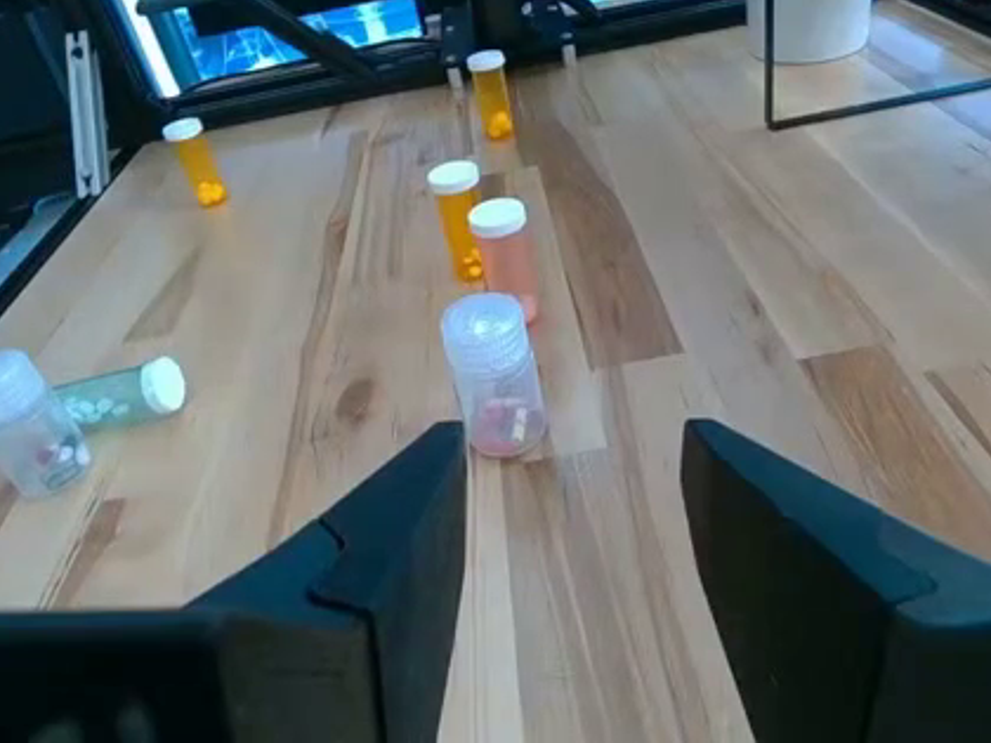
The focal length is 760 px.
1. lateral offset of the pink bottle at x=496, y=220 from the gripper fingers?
Left: 20mm.
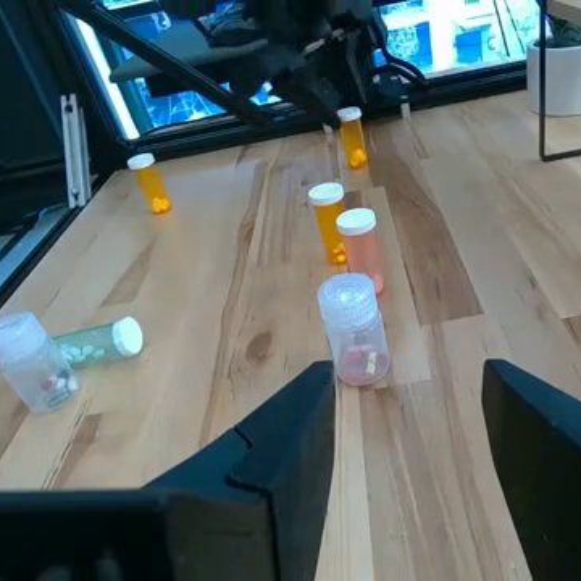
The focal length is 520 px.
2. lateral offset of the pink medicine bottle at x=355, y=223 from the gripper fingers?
Left: 20mm.
